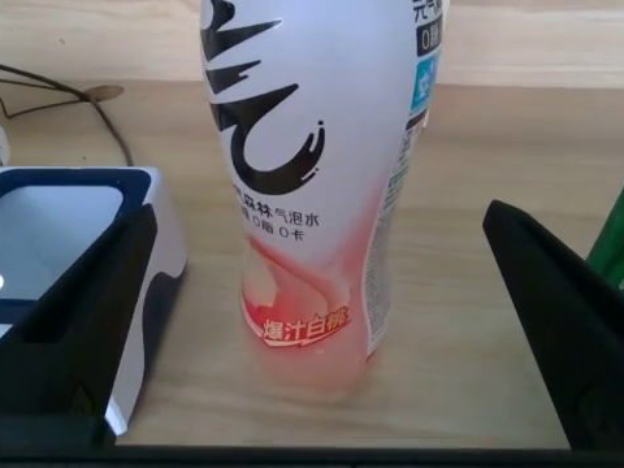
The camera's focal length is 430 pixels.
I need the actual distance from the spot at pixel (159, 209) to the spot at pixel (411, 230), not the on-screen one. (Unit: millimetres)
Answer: 162 mm.
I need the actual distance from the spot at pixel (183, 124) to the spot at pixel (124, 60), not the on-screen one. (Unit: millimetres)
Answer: 152 mm.
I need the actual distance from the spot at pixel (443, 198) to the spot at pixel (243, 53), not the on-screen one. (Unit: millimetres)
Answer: 245 mm.
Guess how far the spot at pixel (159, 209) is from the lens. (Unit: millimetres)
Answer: 215 mm.
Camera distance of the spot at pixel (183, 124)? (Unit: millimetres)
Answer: 413 mm.
